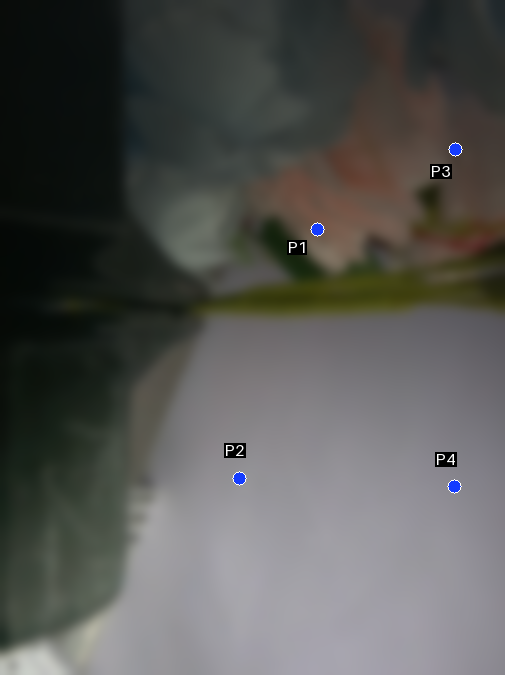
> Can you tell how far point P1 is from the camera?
13.0 cm.
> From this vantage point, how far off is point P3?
17.2 cm.
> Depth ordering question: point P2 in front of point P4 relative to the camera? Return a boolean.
False
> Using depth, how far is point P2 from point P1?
52.9 cm.
